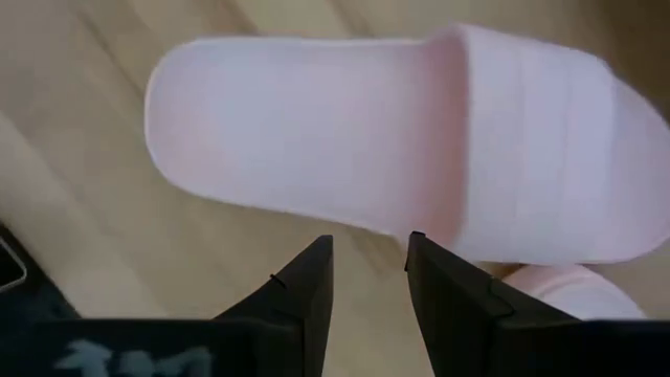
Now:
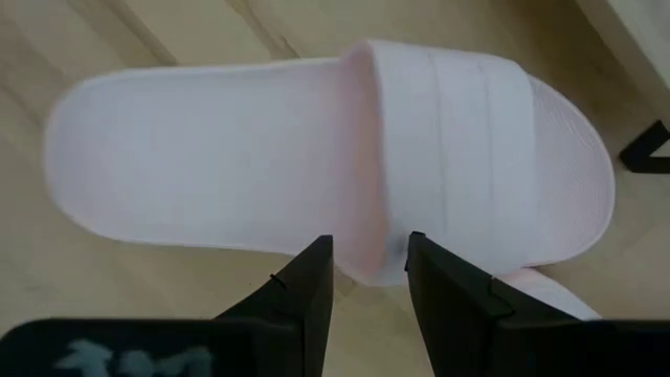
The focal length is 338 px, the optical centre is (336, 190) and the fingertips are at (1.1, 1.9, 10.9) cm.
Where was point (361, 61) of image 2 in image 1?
[450, 45]
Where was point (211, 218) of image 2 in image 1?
[288, 184]
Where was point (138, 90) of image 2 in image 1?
[232, 55]
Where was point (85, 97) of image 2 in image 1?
[183, 57]
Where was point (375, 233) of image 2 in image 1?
[448, 211]
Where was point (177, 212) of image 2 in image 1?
[257, 174]
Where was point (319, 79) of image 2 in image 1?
[405, 59]
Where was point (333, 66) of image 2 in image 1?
[421, 49]
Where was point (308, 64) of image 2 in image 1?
[396, 43]
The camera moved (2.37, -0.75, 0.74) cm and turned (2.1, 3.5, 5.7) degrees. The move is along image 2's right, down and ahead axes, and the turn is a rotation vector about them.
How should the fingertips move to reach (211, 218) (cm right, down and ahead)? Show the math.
Match in image 1: (288, 184)
Lens distortion: small
Without the rotation = (288, 184) rotated by (-2.1, -3.5, -5.7) degrees = (267, 202)
Disparity in x = 267 - 211 = 56 px
Pixels from centre = 267 - 336 = -69 px
Depth = (focal length · move right - pixels from centre · move ahead) / disparity = (338 · 2.37 - (-69) · 0.74) / 56 = (801.06 - (-51.06)) / 56 = 852.12 / 56 = 15.2 cm
Right of the camera = (x - centre x) · depth / focal length = (211 - 336) · 15.2 / 338 = -5.6 cm
Down from the camera = (y - centre y) · depth / focal length = (218 - 190) · 15.2 / 338 = 1.3 cm
Offset = (right, down, depth) - fingertips = (-5.6, 1.3, 15.2) - (1.1, 1.9, 10.9) = (-6.7, -0.6, 4.3) cm
If I closed now, would that point be between the fingertips? no
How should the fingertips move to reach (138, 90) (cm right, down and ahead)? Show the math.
Match in image 1: (232, 55)
Lens distortion: small
Without the rotation = (232, 55) rotated by (-2.1, -3.5, -5.7) degrees = (198, 78)
Disparity in x = 198 - 138 = 60 px
Pixels from centre = 198 - 336 = -138 px
Depth = (focal length · move right - pixels from centre · move ahead) / disparity = (338 · 2.37 - (-138) · 0.74) / 60 = (801.06 - (-102.12)) / 60 = 903.18 / 60 = 15.1 cm
Right of the camera = (x - centre x) · depth / focal length = (138 - 336) · 15.1 / 338 = -8.8 cm
Down from the camera = (y - centre y) · depth / focal length = (90 - 190) · 15.1 / 338 = -4.5 cm
Offset = (right, down, depth) - fingertips = (-8.8, -4.5, 15.1) - (1.1, 1.9, 10.9) = (-9.9, -6.4, 4.2) cm
If I closed now, would that point be between the fingertips? no
